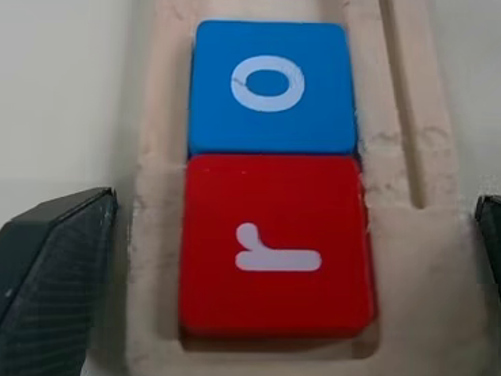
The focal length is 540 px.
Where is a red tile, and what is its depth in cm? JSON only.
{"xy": [276, 262], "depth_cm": 8.6}
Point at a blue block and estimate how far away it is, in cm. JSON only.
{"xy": [273, 80], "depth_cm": 10.3}
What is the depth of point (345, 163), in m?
0.096
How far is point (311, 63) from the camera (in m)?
0.105
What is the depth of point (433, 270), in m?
0.093
